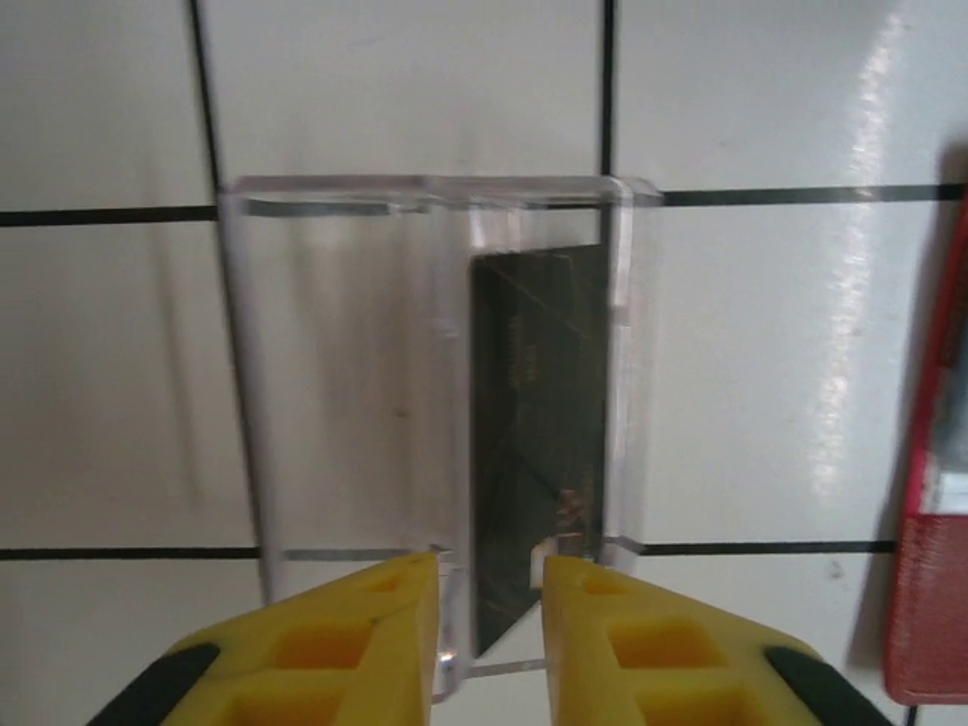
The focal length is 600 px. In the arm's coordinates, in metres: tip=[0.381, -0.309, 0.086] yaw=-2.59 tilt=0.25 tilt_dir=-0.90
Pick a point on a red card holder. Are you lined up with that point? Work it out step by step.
Red card holder: pixel (926, 657)
Going straight down, the gripper lands at: (496, 432)
Gap right in the image ≈ 0.129 m
Gap up in the image ≈ -0.069 m
Image right, in the arm's axes = (cos(yaw), sin(yaw)) = (cos(-2.59), sin(-2.59)) = (-0.852, -0.524)
Image up, in the arm's axes = (-sin(yaw), cos(yaw)) = (0.524, -0.852)
Move = gap right × image right + gap up × image up = 0.129 × (-0.852, -0.524) + (-0.069) × (0.524, -0.852) = (-0.146, -0.009) m
Target = tip + move = (0.381, -0.309) + (-0.146, -0.009) = (0.235, -0.318) m
Distance to move = √((-0.146)² + (-0.009)²) = 0.146 m
Lined up (within 0.02 m)? 0.146 ≥ 0.02, so no
